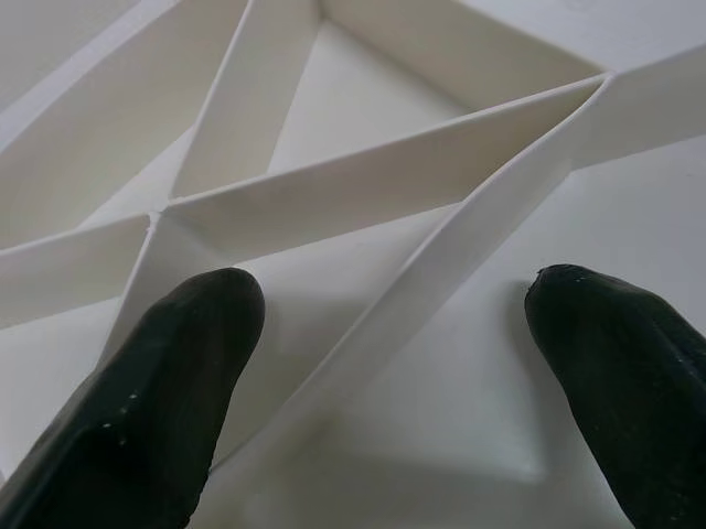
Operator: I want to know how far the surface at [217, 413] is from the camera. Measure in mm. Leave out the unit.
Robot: 78
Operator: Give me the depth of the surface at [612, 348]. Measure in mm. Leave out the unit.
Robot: 71
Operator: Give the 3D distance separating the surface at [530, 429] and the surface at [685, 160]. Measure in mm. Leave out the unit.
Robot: 75
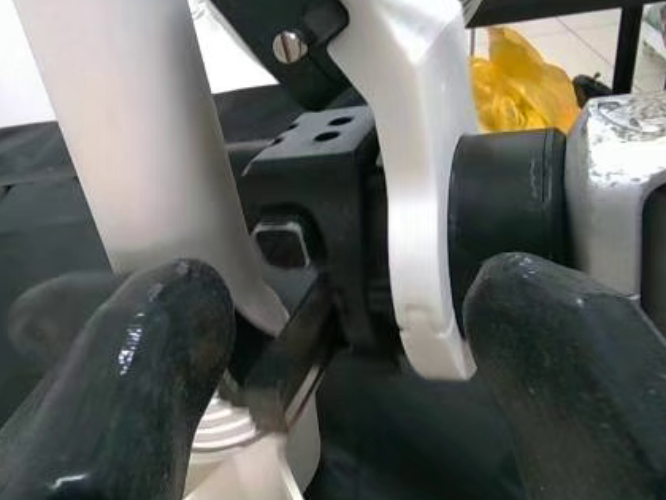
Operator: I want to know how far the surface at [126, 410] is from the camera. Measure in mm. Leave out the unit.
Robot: 61
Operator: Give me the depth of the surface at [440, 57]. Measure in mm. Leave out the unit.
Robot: 126
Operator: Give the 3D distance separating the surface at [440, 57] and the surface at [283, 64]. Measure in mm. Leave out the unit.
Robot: 30
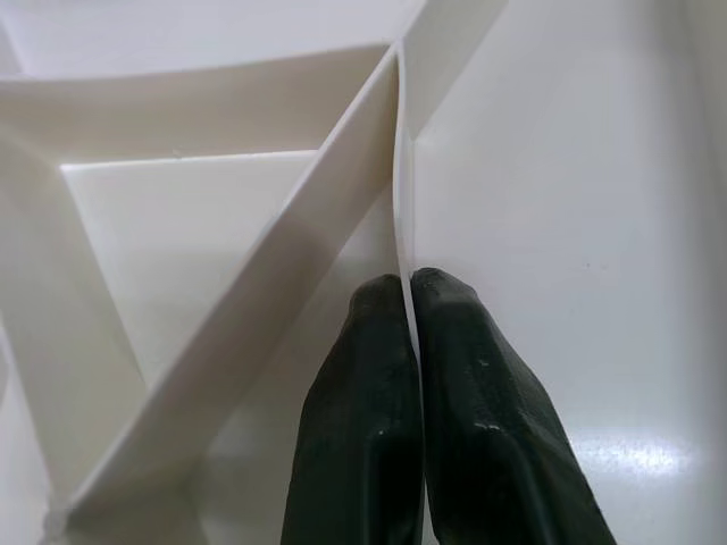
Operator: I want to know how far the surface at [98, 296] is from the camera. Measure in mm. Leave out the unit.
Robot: 132
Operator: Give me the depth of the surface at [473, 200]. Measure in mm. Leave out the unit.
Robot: 110
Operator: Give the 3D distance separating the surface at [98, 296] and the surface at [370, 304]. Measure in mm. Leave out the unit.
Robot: 97
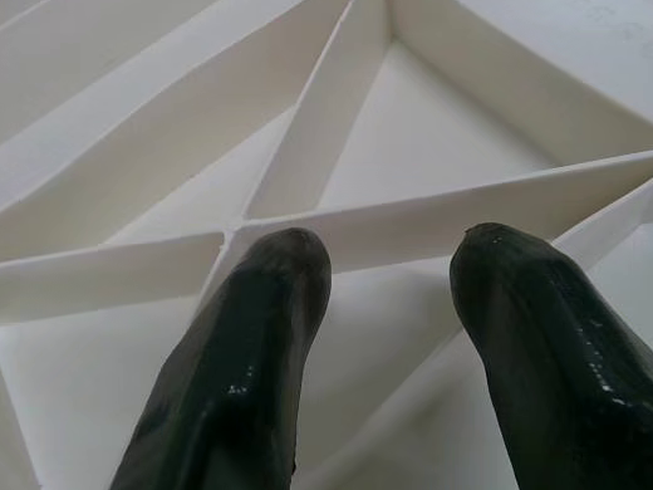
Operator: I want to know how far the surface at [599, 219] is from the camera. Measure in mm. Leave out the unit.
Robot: 119
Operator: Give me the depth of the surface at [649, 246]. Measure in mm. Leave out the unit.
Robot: 114
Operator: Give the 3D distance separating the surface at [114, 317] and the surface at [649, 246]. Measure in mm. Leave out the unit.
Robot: 135
